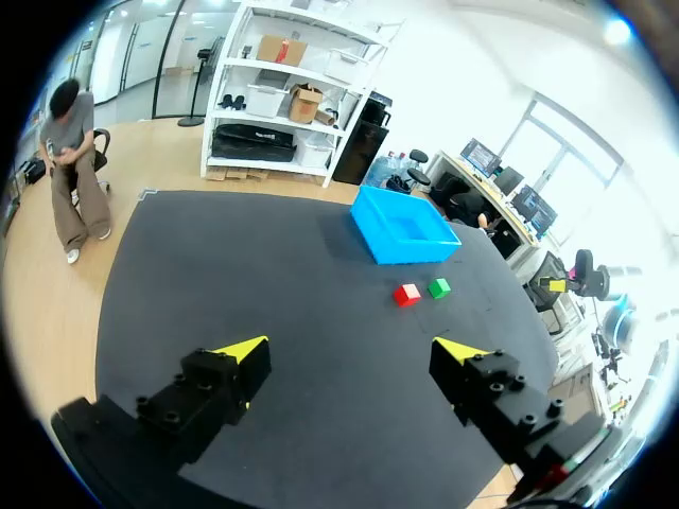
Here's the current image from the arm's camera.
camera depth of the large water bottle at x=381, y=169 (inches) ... 86.9
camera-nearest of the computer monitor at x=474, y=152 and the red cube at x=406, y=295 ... red cube
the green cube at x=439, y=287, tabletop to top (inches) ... 1.1
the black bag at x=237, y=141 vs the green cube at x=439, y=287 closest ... green cube
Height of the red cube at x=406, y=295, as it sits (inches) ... 1.1
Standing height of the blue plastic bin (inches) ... 2.8
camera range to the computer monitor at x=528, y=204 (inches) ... 80.0
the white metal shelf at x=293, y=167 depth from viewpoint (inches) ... 68.6
